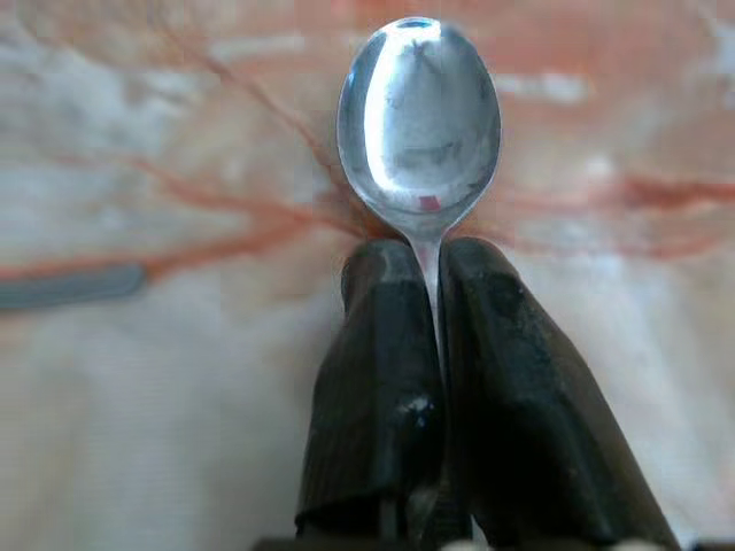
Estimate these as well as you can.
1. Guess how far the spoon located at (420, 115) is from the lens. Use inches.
5.0 inches.
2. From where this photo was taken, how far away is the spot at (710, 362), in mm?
101 millimeters.
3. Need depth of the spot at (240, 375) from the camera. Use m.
0.107 meters.
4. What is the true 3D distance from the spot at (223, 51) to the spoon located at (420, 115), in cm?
9.6 centimeters.
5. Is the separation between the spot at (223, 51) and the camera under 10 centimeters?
No.
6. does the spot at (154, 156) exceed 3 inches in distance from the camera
Yes.
